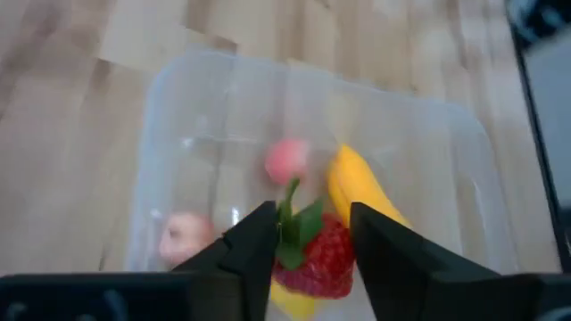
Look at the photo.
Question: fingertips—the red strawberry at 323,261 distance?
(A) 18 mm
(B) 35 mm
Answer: (A) 18 mm

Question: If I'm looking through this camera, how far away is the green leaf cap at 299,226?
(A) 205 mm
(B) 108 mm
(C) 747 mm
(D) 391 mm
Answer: (B) 108 mm

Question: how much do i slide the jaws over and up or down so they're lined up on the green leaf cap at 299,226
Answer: Left: 6 mm and down: 4 mm.

